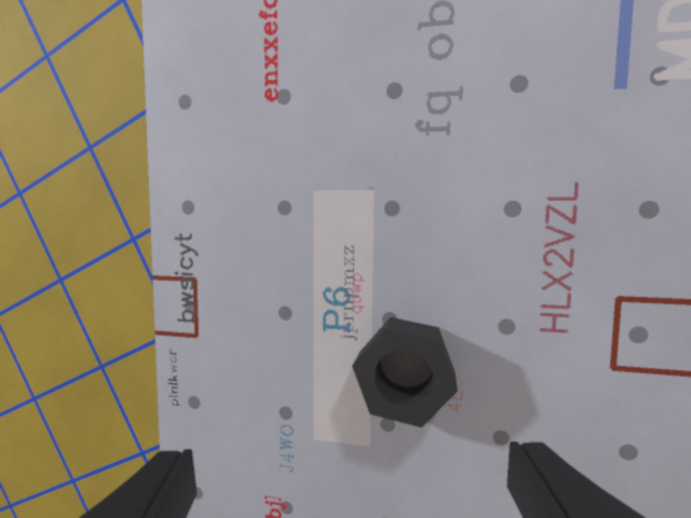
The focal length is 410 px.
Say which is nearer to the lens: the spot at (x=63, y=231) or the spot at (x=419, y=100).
The spot at (x=419, y=100)

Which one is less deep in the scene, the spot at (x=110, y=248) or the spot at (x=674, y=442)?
The spot at (x=674, y=442)

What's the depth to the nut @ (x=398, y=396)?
18.1 centimeters

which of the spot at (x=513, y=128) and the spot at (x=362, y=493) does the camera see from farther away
The spot at (x=362, y=493)

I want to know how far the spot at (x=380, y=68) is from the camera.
18.0 centimeters

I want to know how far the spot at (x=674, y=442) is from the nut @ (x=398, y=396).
11.4 centimeters

